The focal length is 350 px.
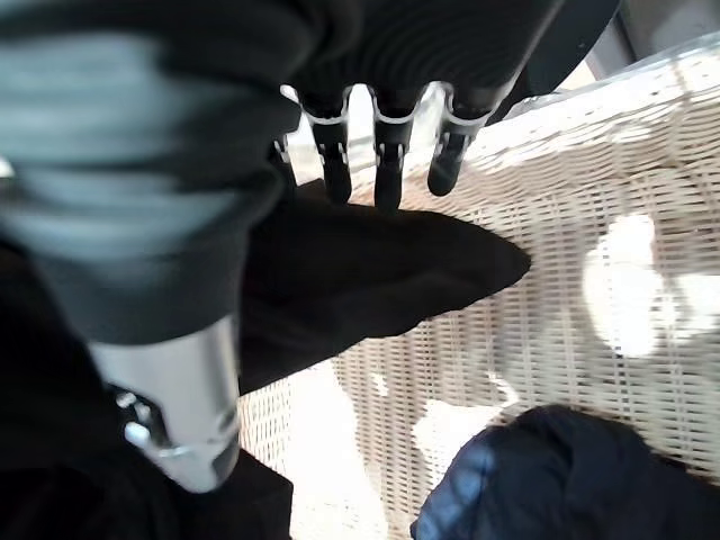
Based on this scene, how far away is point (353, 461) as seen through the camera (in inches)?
14.03

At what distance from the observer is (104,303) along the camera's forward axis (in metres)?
0.061

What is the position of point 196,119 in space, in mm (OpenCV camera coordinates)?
(-19, -22, 47)

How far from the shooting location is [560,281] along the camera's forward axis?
0.834 feet

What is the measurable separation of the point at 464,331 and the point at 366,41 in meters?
0.266

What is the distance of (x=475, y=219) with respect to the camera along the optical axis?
29.5 centimetres

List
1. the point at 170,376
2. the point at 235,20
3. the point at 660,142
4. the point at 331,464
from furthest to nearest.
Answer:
the point at 331,464, the point at 660,142, the point at 170,376, the point at 235,20

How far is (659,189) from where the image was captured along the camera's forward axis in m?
0.221

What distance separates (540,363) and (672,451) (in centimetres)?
8.4

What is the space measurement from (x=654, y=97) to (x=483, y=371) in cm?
20.0

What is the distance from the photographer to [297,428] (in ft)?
1.317

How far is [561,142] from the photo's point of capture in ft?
0.662

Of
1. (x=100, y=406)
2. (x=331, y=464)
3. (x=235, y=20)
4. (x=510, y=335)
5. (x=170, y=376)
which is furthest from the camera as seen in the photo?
(x=331, y=464)

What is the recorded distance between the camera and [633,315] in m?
0.227

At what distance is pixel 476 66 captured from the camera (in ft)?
0.231

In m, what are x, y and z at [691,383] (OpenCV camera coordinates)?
(0.205, 0.056, 0.207)

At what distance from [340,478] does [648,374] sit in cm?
27.9

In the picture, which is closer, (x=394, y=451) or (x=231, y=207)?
(x=231, y=207)

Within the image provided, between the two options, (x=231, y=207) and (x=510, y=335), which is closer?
(x=231, y=207)

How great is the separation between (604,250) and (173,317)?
272mm

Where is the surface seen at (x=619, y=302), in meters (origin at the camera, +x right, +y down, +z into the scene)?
(0.180, 0.010, 0.232)

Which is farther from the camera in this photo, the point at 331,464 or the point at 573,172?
the point at 331,464

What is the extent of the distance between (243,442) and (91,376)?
0.316m
